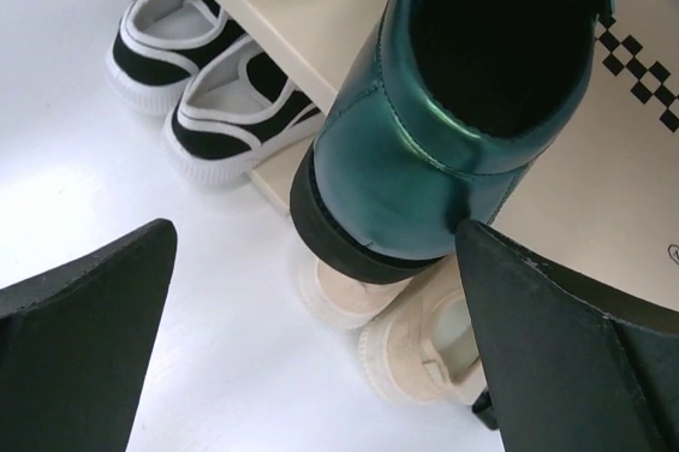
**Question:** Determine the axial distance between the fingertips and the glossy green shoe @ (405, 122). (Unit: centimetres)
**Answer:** 1.6 centimetres

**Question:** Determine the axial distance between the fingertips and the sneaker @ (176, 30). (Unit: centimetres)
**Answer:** 24.6 centimetres

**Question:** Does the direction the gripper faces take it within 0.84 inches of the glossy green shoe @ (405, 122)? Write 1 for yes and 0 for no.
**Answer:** 0

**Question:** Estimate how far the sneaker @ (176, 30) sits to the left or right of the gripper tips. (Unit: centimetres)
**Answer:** left by 11.7 centimetres

